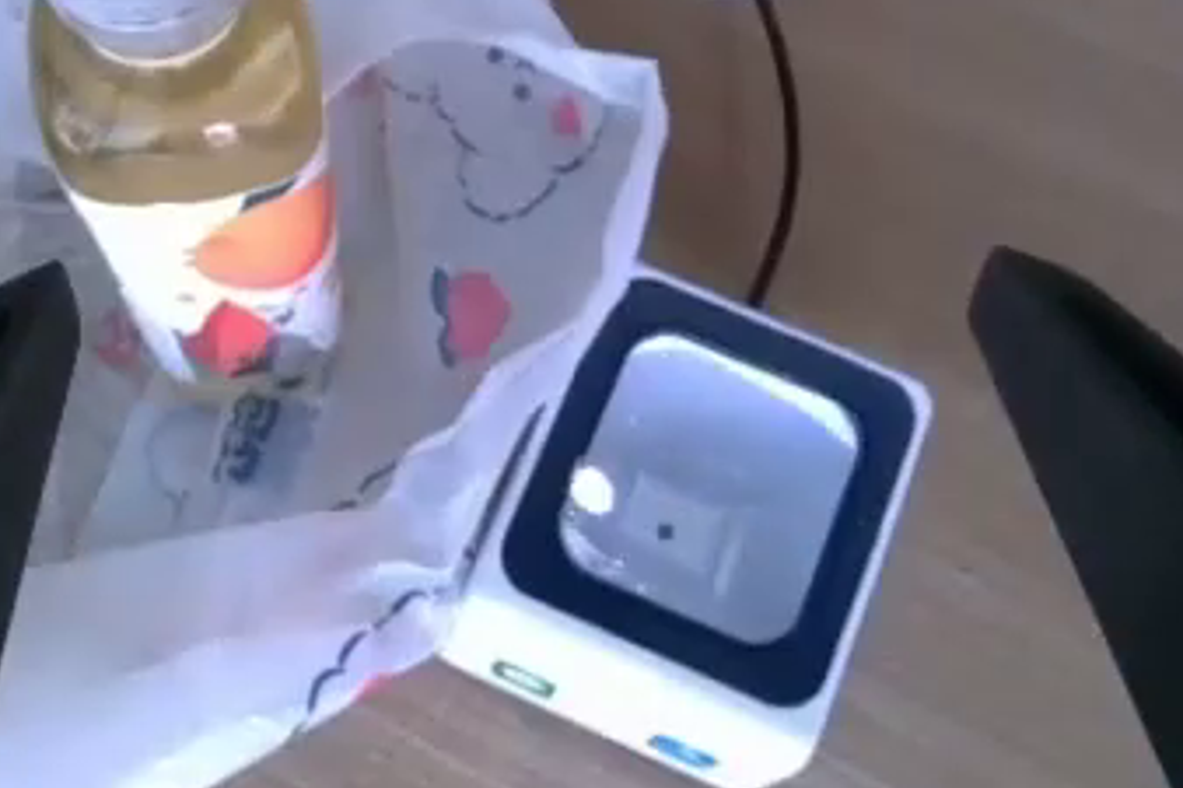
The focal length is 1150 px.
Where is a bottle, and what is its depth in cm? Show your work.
Position in the image: (173, 43)
Edge pixels: (45, 127), (319, 89)
Size in pixels = √((319 − 45)² + (127 − 89)²) = 277 px
True size ≈ 5.7 cm
Distance from the camera = focal length × true size ÷ size in pixels = 1150 × 5.7 ÷ 277 = 23.7 cm
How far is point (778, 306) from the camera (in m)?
0.383
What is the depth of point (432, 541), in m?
0.288
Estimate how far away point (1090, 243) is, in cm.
40.2
